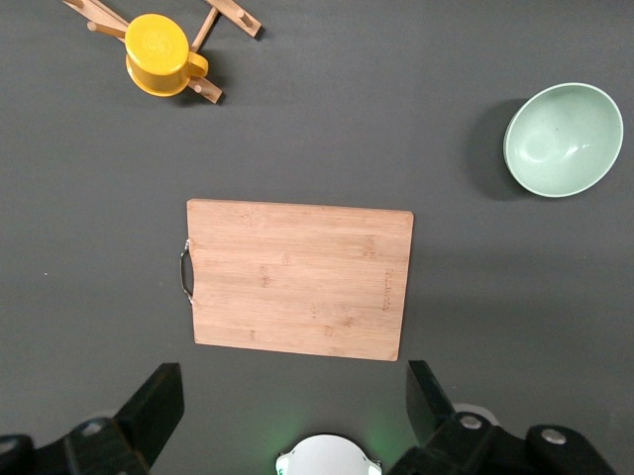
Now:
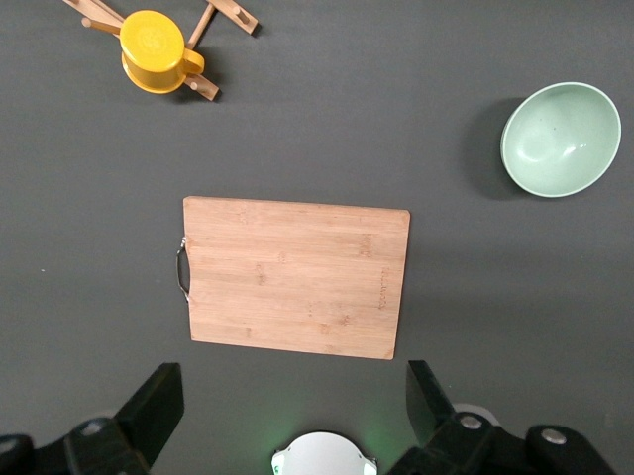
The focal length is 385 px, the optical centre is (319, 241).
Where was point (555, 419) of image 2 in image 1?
[556, 419]
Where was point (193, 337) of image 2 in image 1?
[197, 340]
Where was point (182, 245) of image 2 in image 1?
[186, 248]
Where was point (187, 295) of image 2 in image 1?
[191, 298]
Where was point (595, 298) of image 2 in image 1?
[599, 298]
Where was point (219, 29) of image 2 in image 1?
[222, 32]
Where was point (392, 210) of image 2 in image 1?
[396, 211]
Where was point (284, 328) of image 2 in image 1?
[288, 329]
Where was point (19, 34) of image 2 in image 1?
[23, 38]
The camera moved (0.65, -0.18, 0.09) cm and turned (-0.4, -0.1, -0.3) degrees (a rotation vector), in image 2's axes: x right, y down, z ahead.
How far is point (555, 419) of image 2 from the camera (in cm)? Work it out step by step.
Same point in image 1: (556, 419)
Lens distortion: small
Without the rotation = (556, 419) rotated by (0.4, 0.1, 0.3) degrees = (555, 417)
Parallax in y = 417 − 419 = -2 px, too small to triangulate
Depth ≈ 62.1 cm
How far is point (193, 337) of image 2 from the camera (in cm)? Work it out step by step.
Same point in image 1: (197, 340)
Lens distortion: small
Without the rotation = (197, 340) rotated by (0.4, 0.1, 0.3) degrees = (197, 336)
Parallax in x = 197 − 193 = 4 px, too small to triangulate
Depth ≈ 62.8 cm
